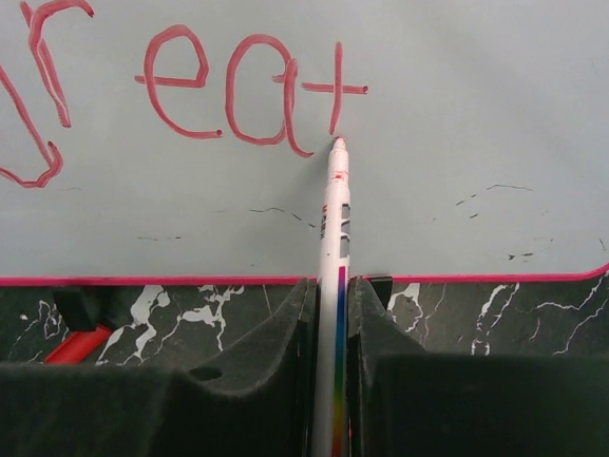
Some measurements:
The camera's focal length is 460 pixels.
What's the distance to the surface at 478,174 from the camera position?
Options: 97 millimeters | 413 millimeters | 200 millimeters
200 millimeters
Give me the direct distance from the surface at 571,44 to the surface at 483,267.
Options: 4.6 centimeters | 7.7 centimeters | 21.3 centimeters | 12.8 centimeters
12.8 centimeters
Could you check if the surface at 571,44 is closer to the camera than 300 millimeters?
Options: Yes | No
Yes
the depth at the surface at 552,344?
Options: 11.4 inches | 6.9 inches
11.4 inches
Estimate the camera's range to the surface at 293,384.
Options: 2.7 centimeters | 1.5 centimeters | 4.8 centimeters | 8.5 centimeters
8.5 centimeters
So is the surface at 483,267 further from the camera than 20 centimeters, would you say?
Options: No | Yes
Yes
